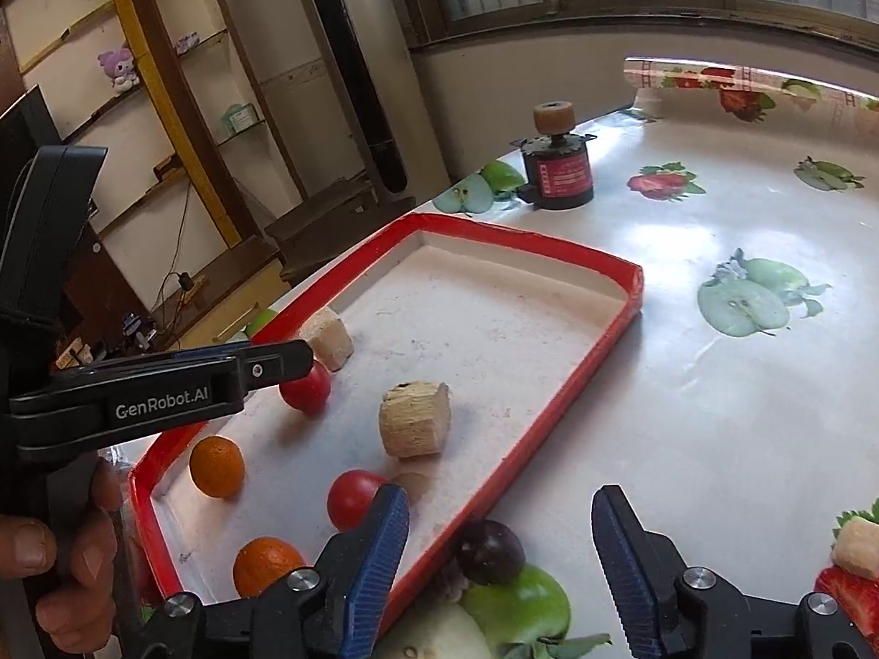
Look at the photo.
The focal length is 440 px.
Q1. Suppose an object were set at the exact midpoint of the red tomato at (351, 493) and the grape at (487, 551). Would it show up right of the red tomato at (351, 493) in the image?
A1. yes

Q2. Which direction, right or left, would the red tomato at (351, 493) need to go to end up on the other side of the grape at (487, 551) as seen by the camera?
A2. right

